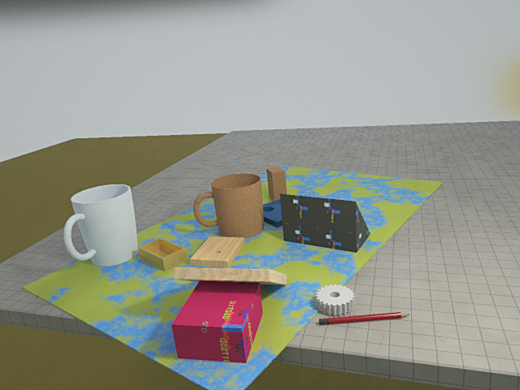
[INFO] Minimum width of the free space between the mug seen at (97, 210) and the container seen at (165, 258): 14 mm
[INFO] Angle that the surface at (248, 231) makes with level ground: 88 degrees
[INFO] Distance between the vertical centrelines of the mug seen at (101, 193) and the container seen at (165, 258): 94 mm
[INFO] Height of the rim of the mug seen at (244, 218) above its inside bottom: 89 mm
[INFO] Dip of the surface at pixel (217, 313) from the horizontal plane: 0 degrees
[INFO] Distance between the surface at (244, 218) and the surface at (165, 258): 149 mm
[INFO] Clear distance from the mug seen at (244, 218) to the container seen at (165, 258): 65 mm
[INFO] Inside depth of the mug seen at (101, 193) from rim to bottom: 108 mm
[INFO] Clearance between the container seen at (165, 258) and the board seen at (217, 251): 12 mm
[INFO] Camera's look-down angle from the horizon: 19 degrees
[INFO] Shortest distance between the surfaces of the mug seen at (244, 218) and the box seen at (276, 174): 97 mm
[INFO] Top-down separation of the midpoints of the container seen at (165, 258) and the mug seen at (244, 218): 154 mm
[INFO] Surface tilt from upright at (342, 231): 0 degrees
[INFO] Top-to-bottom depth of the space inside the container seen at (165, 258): 19 mm
